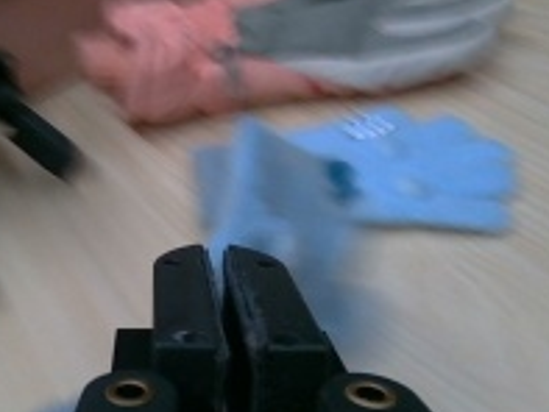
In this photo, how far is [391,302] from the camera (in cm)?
23.8

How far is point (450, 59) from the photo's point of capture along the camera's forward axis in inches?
12.51

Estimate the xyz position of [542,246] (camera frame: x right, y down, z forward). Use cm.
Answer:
(9.9, 1.6, 25.3)

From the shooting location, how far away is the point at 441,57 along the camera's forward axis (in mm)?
317

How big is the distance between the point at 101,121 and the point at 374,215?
17.3 cm

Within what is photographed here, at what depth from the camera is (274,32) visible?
32.0 centimetres

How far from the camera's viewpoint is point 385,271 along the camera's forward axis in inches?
9.80

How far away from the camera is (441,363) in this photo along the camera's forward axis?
0.715 ft

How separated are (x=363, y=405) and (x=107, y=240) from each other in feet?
0.724

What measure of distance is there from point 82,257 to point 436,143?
168 millimetres

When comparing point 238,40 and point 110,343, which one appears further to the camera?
point 238,40

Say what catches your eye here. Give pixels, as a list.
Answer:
- light blue glove [274,190]

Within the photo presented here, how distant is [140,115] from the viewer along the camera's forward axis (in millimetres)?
319

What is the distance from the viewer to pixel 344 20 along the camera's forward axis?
0.329 metres

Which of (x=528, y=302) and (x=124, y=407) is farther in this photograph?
(x=528, y=302)

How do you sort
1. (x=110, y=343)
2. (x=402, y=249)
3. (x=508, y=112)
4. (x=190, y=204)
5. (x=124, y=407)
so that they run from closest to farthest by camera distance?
(x=124, y=407)
(x=110, y=343)
(x=402, y=249)
(x=190, y=204)
(x=508, y=112)

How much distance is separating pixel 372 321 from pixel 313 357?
0.525 ft

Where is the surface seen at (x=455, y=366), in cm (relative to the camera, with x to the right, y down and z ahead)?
(6.0, 5.5, 21.7)
